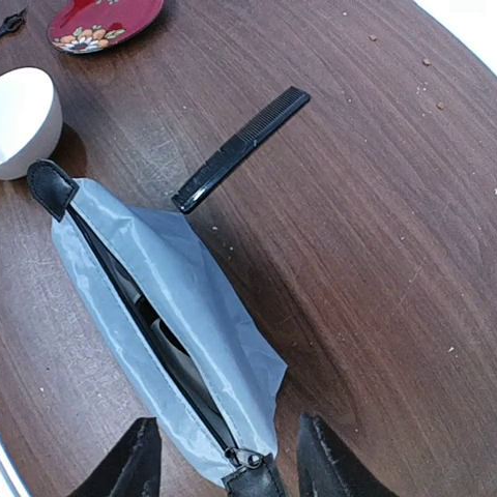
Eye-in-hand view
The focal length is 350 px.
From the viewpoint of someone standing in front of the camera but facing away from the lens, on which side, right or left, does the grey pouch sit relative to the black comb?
left
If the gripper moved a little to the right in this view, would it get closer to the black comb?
yes
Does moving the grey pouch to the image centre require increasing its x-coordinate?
yes
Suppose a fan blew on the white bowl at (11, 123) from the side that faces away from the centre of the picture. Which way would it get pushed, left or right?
right
